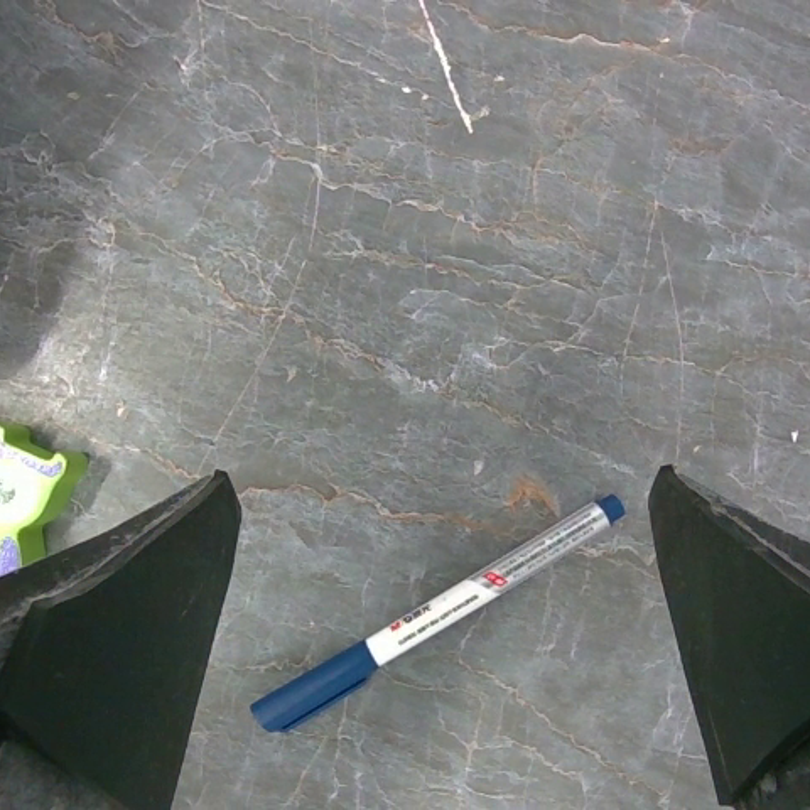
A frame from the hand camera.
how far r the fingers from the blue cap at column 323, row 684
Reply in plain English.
Around 12.2 centimetres to the blue cap at column 323, row 684.
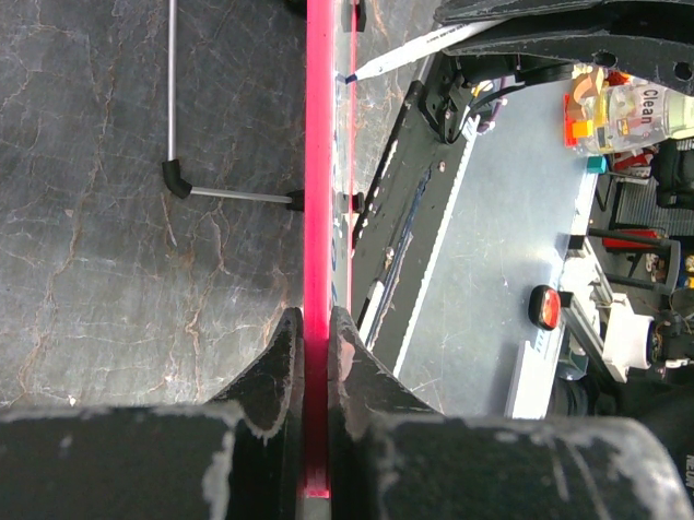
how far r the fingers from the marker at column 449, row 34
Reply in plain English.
Around 17.0 centimetres to the marker at column 449, row 34.
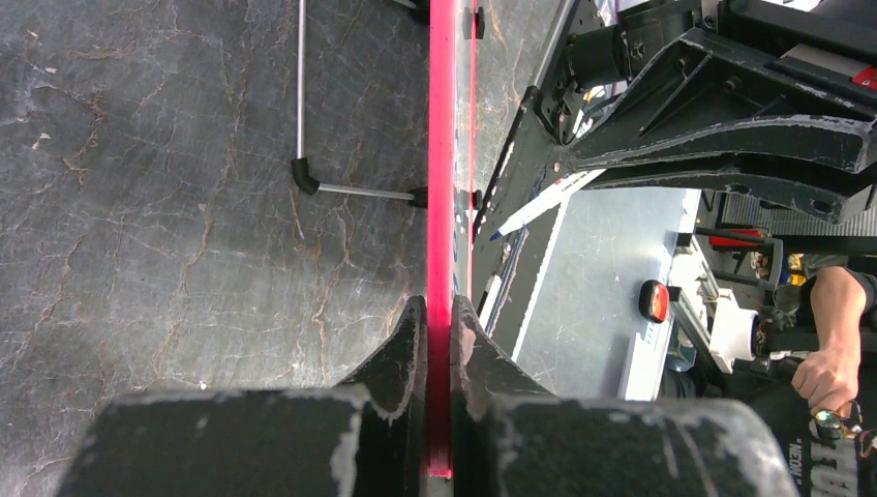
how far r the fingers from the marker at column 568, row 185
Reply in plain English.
Around 11.9 centimetres to the marker at column 568, row 185.
